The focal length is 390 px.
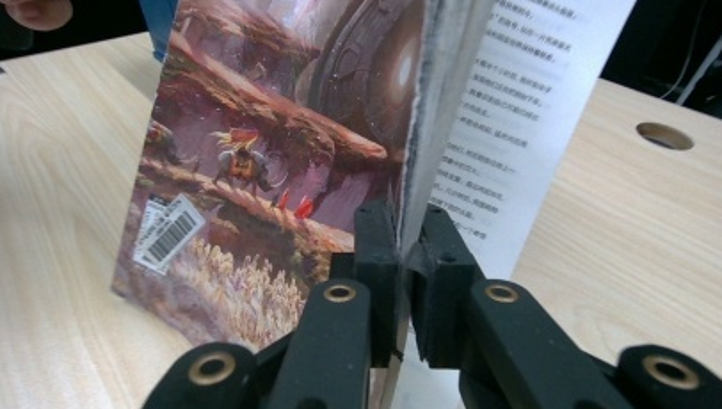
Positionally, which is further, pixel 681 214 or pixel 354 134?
pixel 681 214

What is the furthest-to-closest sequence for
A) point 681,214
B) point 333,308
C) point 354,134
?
point 681,214 > point 354,134 > point 333,308

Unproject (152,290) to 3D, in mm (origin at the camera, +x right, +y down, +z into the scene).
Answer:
(-110, 46, 203)

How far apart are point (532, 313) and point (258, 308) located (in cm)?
14.0

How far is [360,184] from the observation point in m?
0.139

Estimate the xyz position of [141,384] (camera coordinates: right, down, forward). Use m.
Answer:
(-0.104, 0.086, 0.183)

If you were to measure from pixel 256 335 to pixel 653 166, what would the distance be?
14.11 inches

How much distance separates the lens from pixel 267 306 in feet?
0.577

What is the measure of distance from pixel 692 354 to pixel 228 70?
280 millimetres

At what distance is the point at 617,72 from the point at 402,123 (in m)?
2.159

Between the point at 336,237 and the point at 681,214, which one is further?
the point at 681,214

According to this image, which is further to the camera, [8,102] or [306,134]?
[8,102]

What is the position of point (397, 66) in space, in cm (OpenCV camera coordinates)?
(1.1, -4.3, 12.0)

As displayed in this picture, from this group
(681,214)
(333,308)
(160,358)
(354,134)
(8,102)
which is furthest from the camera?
(8,102)

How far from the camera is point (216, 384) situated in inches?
2.05

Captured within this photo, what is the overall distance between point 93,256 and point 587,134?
0.419 metres

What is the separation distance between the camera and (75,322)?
0.203m

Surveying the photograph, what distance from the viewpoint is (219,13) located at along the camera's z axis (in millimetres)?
162

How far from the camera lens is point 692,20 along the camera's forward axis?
56.70 inches

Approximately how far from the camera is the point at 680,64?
1588 mm

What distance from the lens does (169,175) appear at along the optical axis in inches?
7.34

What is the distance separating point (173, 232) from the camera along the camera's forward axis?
0.193 meters

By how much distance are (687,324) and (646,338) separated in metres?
0.031
